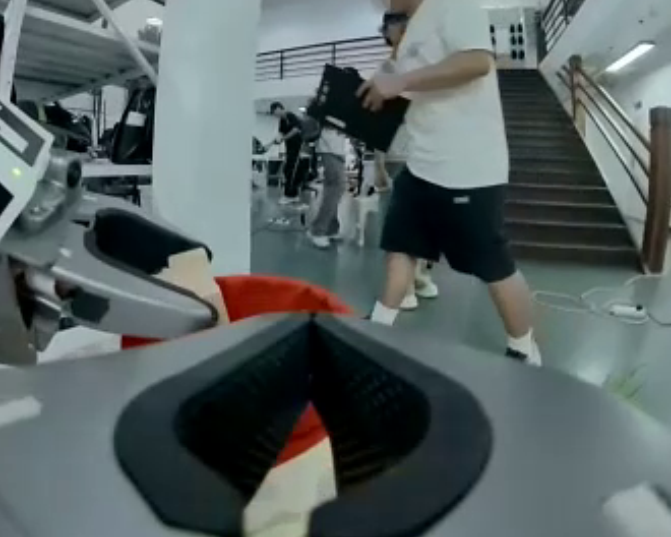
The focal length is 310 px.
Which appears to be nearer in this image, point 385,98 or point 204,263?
point 204,263

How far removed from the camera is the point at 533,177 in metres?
2.844

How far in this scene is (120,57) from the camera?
0.785 metres

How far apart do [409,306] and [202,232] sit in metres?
1.276

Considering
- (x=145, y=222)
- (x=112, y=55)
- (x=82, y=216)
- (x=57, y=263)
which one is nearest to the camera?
(x=57, y=263)

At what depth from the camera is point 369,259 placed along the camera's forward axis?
2556mm

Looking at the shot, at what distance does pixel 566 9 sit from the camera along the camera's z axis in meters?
2.858

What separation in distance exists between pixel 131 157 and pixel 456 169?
1.083 m

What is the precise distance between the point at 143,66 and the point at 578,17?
15.209ft

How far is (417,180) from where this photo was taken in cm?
104.1

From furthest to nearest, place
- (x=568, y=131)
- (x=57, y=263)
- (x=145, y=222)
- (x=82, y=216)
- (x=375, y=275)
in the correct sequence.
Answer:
(x=568, y=131)
(x=375, y=275)
(x=145, y=222)
(x=82, y=216)
(x=57, y=263)

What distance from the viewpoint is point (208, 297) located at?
0.616ft

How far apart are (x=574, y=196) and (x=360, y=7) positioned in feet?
17.989

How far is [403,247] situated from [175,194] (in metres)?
0.837

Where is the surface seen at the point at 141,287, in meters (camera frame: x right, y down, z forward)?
(-0.107, 0.016, 0.158)

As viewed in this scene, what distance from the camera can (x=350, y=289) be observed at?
80.53 inches

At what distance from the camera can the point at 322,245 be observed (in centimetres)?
289.0

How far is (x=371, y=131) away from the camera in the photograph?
0.964 meters

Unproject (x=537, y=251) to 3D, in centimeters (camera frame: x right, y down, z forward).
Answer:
(166.9, -5.1, 235.9)

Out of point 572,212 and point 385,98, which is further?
point 572,212

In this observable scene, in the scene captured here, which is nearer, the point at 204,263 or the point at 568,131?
the point at 204,263

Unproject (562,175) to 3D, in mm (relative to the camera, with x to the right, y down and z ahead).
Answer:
(2424, -807, 2765)

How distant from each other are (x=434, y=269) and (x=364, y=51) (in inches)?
208.33
